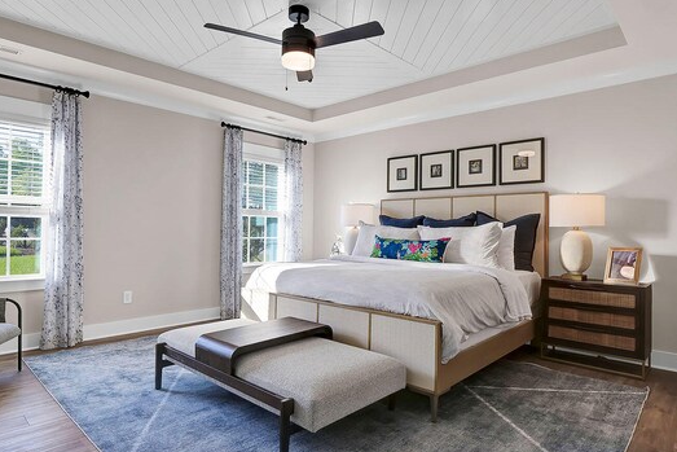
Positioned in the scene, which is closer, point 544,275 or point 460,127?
point 544,275

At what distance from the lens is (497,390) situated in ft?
9.58

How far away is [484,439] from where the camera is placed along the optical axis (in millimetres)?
2227

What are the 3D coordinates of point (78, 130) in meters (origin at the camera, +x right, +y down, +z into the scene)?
(-2.46, -0.91, 3.96)

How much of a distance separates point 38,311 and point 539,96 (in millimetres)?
5215

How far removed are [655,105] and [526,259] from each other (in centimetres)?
168

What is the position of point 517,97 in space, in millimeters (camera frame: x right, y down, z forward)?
(1854, -1329, 4258)

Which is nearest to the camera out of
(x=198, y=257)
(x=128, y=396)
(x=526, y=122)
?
(x=128, y=396)

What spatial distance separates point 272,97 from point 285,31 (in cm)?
231

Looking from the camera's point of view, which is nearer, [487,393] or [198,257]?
[487,393]

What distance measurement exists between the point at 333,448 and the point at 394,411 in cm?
58

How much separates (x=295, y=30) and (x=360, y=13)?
53 centimetres

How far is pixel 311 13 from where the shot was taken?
3.00m

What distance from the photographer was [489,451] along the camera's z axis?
6.91 ft

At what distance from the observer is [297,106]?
540cm

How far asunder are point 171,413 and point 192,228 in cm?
277

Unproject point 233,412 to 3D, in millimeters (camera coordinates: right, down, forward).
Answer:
(-642, 1145, 2546)

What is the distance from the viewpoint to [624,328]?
10.4ft

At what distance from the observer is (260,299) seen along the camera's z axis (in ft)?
12.1

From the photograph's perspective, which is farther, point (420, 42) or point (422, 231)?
point (422, 231)

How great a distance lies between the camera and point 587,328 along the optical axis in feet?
11.0

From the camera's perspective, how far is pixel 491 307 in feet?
9.69

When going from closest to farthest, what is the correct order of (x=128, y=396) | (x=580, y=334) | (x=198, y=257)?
(x=128, y=396), (x=580, y=334), (x=198, y=257)
